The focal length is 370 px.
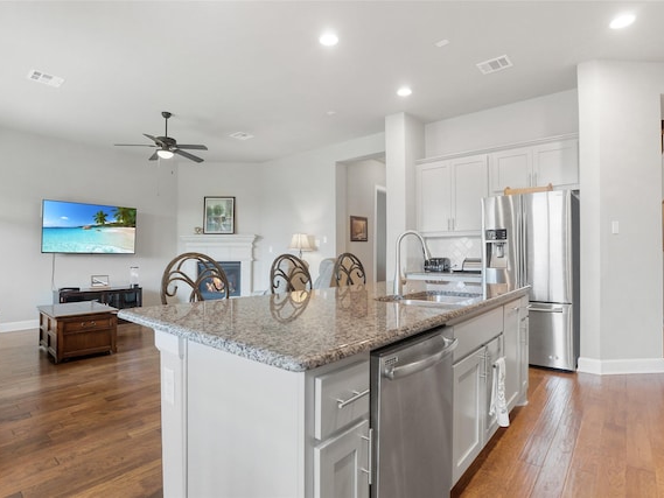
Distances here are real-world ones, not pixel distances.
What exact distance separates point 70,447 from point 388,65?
3.75 m

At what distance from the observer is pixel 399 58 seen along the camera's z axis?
11.1 ft

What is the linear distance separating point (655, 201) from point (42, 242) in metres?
7.41

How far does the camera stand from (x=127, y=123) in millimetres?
4951

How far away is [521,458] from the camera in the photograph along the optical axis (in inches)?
76.3

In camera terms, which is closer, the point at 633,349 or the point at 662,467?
the point at 662,467

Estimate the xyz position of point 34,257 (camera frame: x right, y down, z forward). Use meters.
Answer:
(-4.36, 0.12, 5.37)

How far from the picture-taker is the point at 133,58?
332 centimetres

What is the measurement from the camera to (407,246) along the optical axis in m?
4.73

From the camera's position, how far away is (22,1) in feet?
8.31

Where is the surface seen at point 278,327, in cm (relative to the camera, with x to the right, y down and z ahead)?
(-17, 24, 115)

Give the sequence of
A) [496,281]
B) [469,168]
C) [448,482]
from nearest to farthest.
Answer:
[448,482]
[496,281]
[469,168]

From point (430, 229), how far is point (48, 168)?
5.66 metres

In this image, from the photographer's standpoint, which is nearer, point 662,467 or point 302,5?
point 662,467

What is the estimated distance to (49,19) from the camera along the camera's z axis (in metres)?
2.73

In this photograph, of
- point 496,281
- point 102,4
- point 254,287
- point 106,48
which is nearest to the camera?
point 102,4

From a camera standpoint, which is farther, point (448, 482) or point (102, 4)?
point (102, 4)

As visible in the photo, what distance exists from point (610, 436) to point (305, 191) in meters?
5.29

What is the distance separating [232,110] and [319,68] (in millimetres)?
1551

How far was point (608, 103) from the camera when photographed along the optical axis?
340 centimetres

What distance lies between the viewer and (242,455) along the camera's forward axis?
1.00 metres

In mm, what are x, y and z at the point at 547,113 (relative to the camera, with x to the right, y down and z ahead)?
(2449, -1536, 4208)

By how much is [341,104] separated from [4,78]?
136 inches
